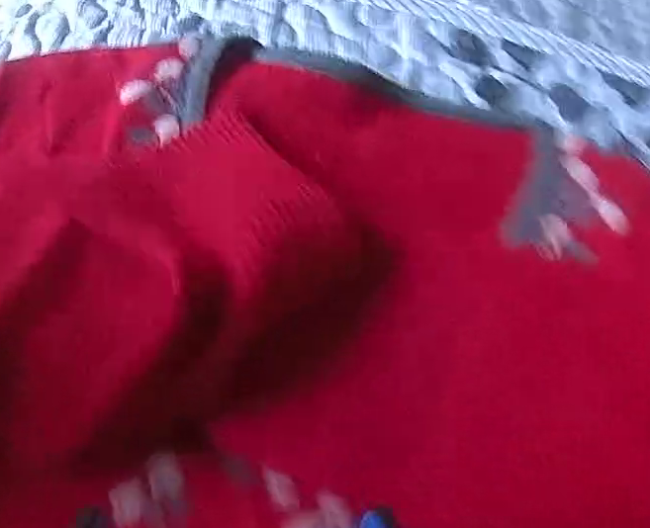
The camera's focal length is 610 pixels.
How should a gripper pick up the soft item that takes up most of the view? Pinch a raised fold gently and lift slowly, so the fabric doesn't snag or stretch.
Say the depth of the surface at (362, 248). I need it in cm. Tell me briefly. It's 22.4cm away.
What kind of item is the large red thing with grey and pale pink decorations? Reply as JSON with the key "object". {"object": "knitted fabric or garment"}
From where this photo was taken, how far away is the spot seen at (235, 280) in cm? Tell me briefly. Roughly 20.6cm.
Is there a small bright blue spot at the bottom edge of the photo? Yes, there is.
